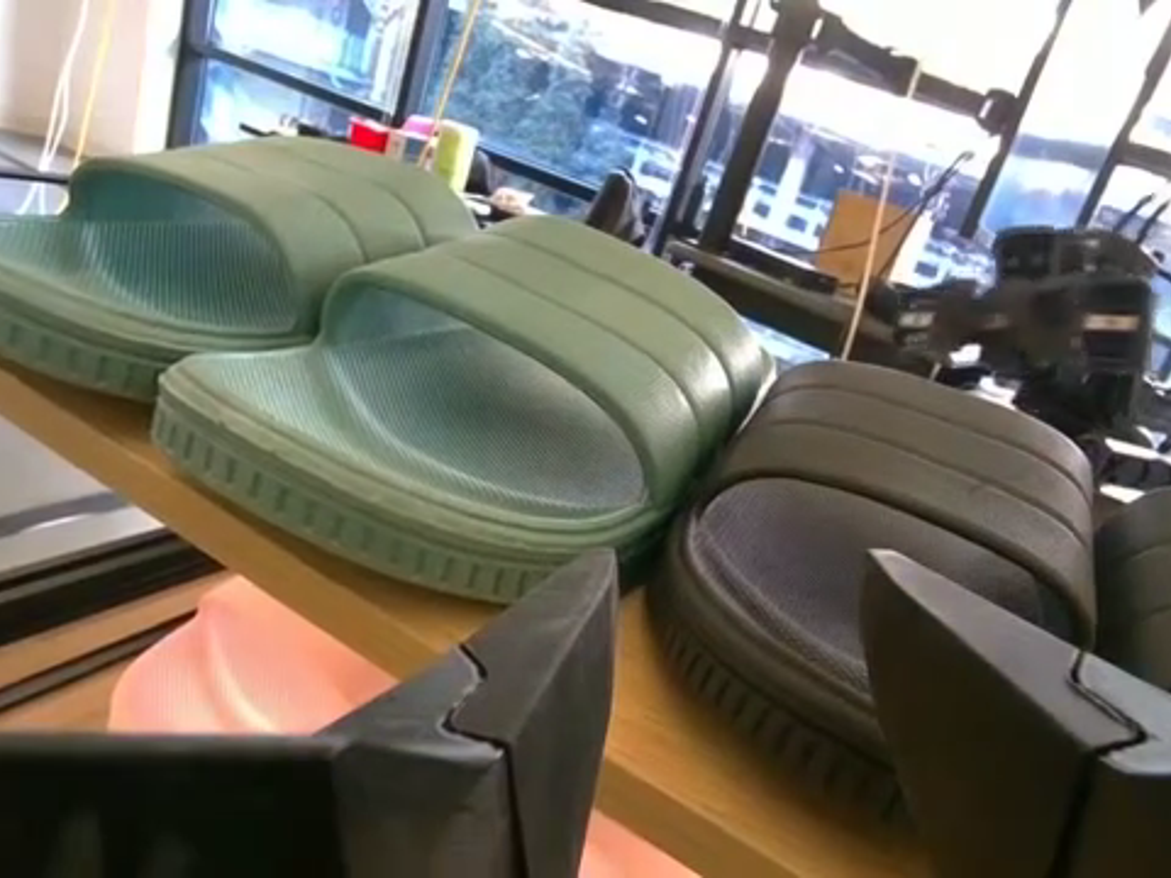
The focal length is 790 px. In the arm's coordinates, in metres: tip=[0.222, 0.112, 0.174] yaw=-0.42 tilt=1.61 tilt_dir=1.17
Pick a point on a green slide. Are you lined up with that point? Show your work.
Green slide: pixel (196, 247)
Where the gripper would land if lowered vertically: (651, 751)
Offset right in the picture ≈ -0.142 m
Offset up in the picture ≈ 0.125 m
Picture right, in the arm's axes = (cos(yaw), sin(yaw)) = (cos(-0.42), sin(-0.42)) = (0.913, -0.408)
Picture up, in the arm's axes = (-sin(yaw), cos(yaw)) = (0.408, 0.913)
Move = offset right × picture right + offset up × picture up = -0.142 × (0.913, -0.408) + 0.125 × (0.408, 0.913) = (-0.079, 0.172) m
Goal = tip + move = (0.222, 0.112) + (-0.079, 0.172) = (0.143, 0.284) m
Distance to move = √((-0.079)² + 0.172²) = 0.189 m
Lined up (within 0.02 m)? 0.189 ≥ 0.02, so no
